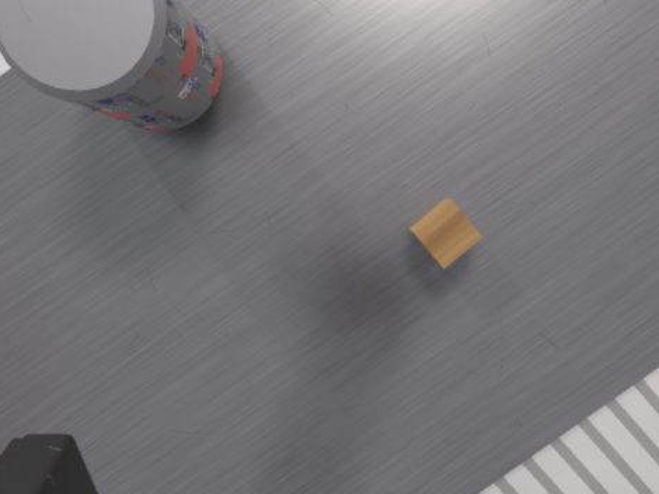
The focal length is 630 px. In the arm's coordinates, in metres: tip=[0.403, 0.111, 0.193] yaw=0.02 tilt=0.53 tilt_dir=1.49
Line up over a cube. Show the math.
Cube: at (445, 233)
Spot straight below the gripper: (377, 281)
Gap right in the image ≈ 0.038 m
Gap up in the image ≈ 0.030 m
Image right, in the arm's axes = (cos(yaw), sin(yaw)) = (cos(0.02), sin(0.02)) = (1.000, 0.020)
Image up, in the arm's axes = (-sin(yaw), cos(yaw)) = (-0.020, 1.000)
Move = gap right * image right + gap up * image up = 0.038 * (1.000, 0.020) + 0.030 * (-0.020, 1.000) = (0.037, 0.031) m
Target = tip + move = (0.403, 0.111) + (0.037, 0.031) = (0.440, 0.142) m
Length of the move = sqrt(0.037^2 + 0.031^2) = 0.048 m
Lined up before moving (within 0.02 m)? 0.048 >= 0.02, so no
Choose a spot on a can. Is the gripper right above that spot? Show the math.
Can: at (111, 51)
Spot straight below the gripper: (377, 281)
Gap right in the image ≈ -0.115 m
Gap up in the image ≈ 0.111 m
Image right, in the arm's axes = (cos(yaw), sin(yaw)) = (cos(0.02), sin(0.02)) = (1.000, 0.020)
Image up, in the arm's axes = (-sin(yaw), cos(yaw)) = (-0.020, 1.000)
Move = gap right * image right + gap up * image up = -0.115 * (1.000, 0.020) + 0.111 * (-0.020, 1.000) = (-0.117, 0.109) m
Target = tip + move = (0.403, 0.111) + (-0.117, 0.109) = (0.286, 0.220) m
Length of the move = sqrt((-0.117)^2 + 0.109^2) = 0.160 m
Lined up (within 0.02 m)? 0.160 >= 0.02, so no
